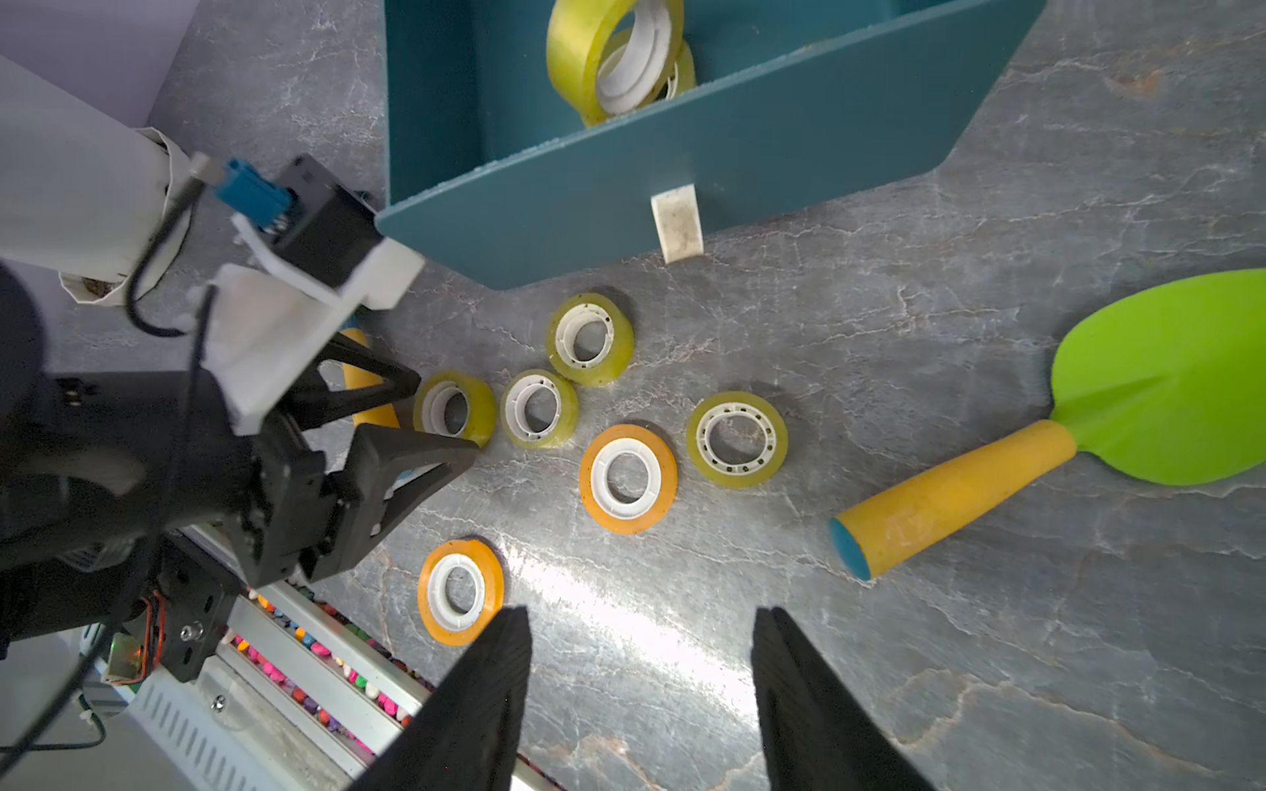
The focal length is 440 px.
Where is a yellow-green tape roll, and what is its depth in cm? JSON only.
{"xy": [587, 308], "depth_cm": 25.3}
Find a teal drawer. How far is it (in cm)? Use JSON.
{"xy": [833, 103], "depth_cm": 11.7}
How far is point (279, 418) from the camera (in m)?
0.183
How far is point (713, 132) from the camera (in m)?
0.122
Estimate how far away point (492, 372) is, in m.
0.282
